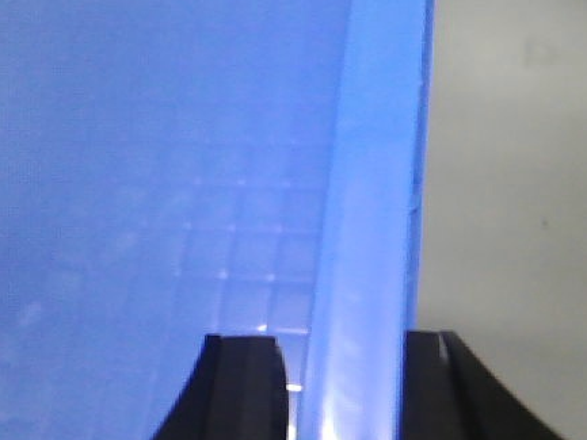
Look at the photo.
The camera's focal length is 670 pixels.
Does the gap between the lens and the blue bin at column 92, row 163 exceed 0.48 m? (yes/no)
No.
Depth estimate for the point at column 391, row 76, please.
0.159 m.
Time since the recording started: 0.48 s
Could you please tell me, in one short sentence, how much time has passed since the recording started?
0.48 s have passed since the recording started.
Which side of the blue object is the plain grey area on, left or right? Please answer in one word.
Right
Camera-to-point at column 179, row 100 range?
0.310 m.
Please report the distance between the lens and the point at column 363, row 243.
0.138 m.
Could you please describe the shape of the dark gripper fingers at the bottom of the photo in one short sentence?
They are blocky, with flat, squared-off tips.
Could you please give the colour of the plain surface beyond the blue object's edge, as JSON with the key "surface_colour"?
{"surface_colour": "grey"}
